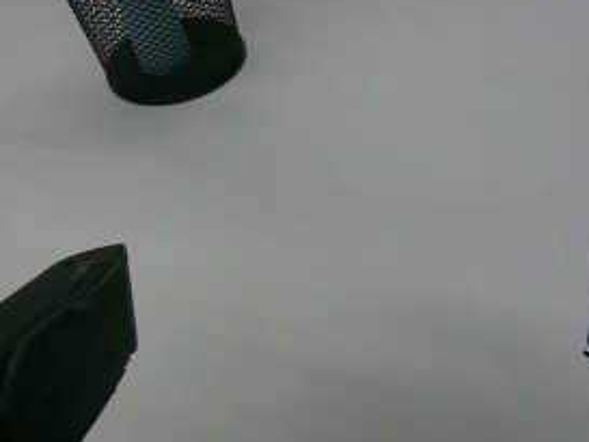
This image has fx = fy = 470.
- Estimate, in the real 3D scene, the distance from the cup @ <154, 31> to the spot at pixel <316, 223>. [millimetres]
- 128mm
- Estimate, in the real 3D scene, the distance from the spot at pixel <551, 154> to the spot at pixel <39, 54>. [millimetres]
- 311mm
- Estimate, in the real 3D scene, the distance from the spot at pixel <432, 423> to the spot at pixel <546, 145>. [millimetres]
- 138mm
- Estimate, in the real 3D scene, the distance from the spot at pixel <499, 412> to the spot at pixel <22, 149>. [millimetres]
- 252mm
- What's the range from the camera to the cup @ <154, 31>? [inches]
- 9.2in
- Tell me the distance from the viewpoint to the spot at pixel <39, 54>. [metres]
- 0.315m
